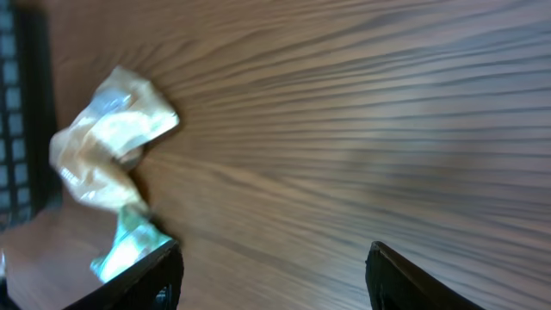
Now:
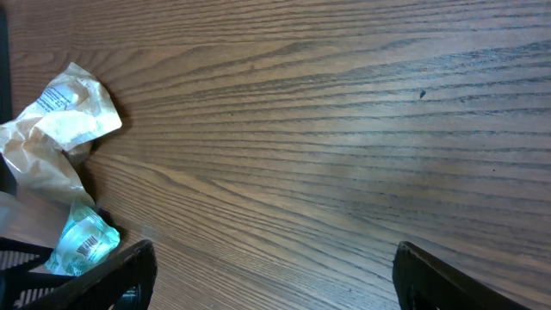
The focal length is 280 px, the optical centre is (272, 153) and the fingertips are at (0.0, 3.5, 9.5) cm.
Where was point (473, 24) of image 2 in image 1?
out of view
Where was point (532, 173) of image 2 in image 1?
out of view
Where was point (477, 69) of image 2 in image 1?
out of view
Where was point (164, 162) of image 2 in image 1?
[222, 159]
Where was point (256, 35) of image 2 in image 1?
[328, 11]
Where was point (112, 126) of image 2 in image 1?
[167, 125]
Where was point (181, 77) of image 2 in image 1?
[238, 65]
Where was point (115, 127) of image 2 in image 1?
[170, 127]
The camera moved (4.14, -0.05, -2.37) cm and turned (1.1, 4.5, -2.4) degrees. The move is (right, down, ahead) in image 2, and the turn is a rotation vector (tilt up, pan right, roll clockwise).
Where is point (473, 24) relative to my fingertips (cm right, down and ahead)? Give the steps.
Same point in image 1: out of view, so can't triangulate
Depth ~ 15.5 cm
Right of the camera ~ 11.3 cm
Down from the camera ~ -7.2 cm
Offset = (right, down, depth) - fingertips = (11.3, -7.2, 15.5) - (0.0, 3.5, 9.5) = (11.3, -10.7, 6.0) cm
Would the fingertips close on that exact spot? no
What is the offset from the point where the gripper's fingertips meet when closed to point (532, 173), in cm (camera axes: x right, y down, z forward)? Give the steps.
Same point in image 1: out of view, so can't triangulate
Depth ~ 14.8 cm
Right of the camera ~ 13.9 cm
Down from the camera ~ 1.1 cm
Offset = (right, down, depth) - fingertips = (13.9, 1.1, 14.8) - (0.0, 3.5, 9.5) = (13.9, -2.4, 5.3) cm
Would the fingertips close on that exact spot? no
